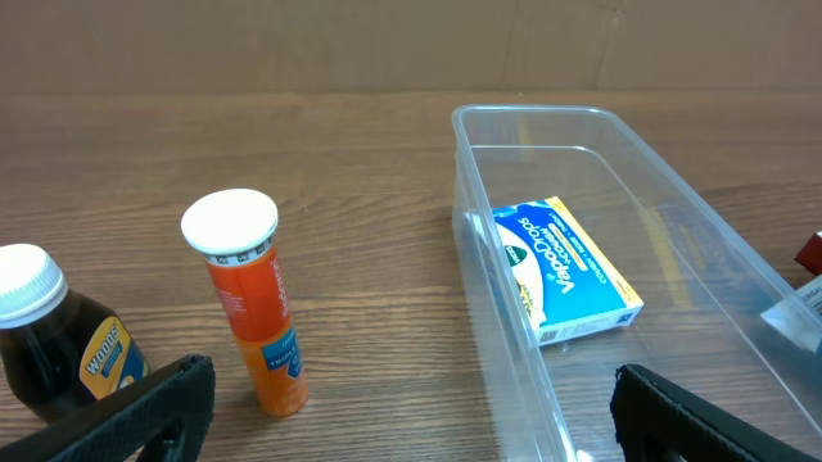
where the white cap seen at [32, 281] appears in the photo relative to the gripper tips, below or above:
above
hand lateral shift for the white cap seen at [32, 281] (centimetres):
left by 15
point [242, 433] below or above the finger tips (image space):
below
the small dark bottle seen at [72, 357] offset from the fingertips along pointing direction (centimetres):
7
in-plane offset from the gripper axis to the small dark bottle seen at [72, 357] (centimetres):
left by 15, then down by 5
